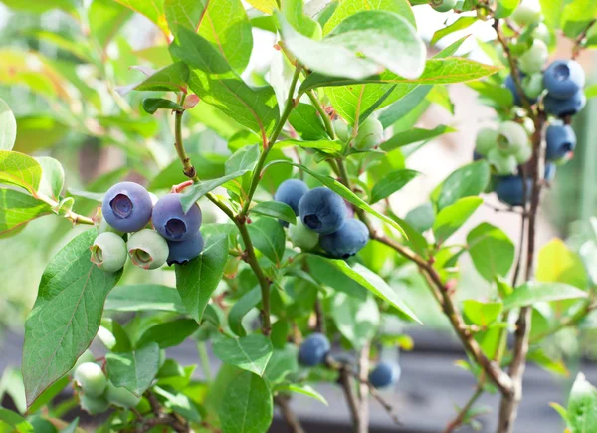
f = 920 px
- Depth reading at the pale green berry at column 147, row 249? Tell me briefly.
- About 28.2 centimeters from the camera.
- What distance is the broad green leaf at column 428, row 75 from the camera at? Tell me briefly.
- It's about 26.6 centimeters away.
- How far back from the lens is the blueberry at column 175, row 218? Tell me briefly.
- 27.7 centimeters from the camera.
- The blueberry at column 175, row 218 and point column 212, row 87: distance? Tell me briefly.
- About 4.1 centimeters apart.
- For the log: distance between the broad green leaf at column 428, row 75 and the ripe blue berry at column 127, row 207? Tell me briefly.
- Somewhere around 10.0 centimeters.
- Tell me how far into the scene the ripe blue berry at column 127, row 207 sits, measured from the camera. Tell me briefly.
- Around 28.5 centimeters.
- Estimate the distance from the camera to the cluster of blueberries at column 141, row 238. Tell me briefly.
- Roughly 28.3 centimeters from the viewpoint.
